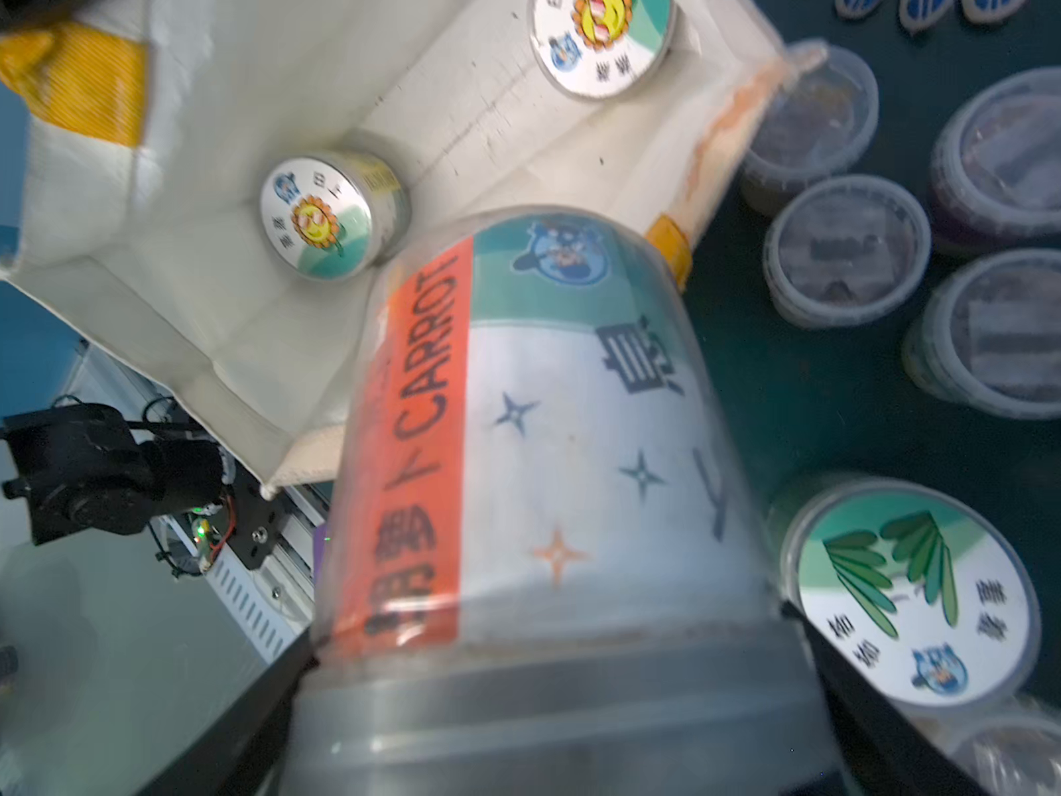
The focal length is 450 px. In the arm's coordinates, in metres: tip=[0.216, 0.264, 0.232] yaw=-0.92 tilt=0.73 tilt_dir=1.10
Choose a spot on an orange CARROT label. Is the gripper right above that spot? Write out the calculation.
Orange CARROT label: pixel (418, 438)
Where the gripper would land: (659, 526)
Error right in the picture ≈ -0.010 m
Error up in the picture ≈ 0.038 m
Picture right, in the arm's axes = (cos(yaw), sin(yaw)) = (cos(-0.92), sin(-0.92)) = (0.606, -0.796)
Picture up, in the arm's axes = (-sin(yaw), cos(yaw)) = (0.796, 0.606)
Move = error right × picture right + error up × picture up = -0.010 × (0.606, -0.796) + 0.038 × (0.796, 0.606) = (0.024, 0.031) m
Target = tip + move = (0.216, 0.264) + (0.024, 0.031) = (0.240, 0.295) m
Length of the move = √(0.024² + 0.031²) = 0.039 m
Lined up (within 0.02 m)? 0.039 ≥ 0.02, so no
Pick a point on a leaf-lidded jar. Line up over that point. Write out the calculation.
Leaf-lidded jar: pixel (910, 599)
Where the gripper would land: (659, 526)
Error right in the picture ≈ 0.105 m
Error up in the picture ≈ -0.013 m
Picture right, in the arm's axes = (cos(yaw), sin(yaw)) = (cos(-0.92), sin(-0.92)) = (0.606, -0.796)
Picture up, in the arm's axes = (-sin(yaw), cos(yaw)) = (0.796, 0.606)
Move = error right × picture right + error up × picture up = 0.105 × (0.606, -0.796) + (-0.013) × (0.796, 0.606) = (0.053, -0.091) m
Target = tip + move = (0.216, 0.264) + (0.053, -0.091) = (0.269, 0.173) m
Length of the move = √(0.053² + (-0.091)²) = 0.105 m
Lined up to begin with (within 0.02 m)? 0.105 ≥ 0.02, so no
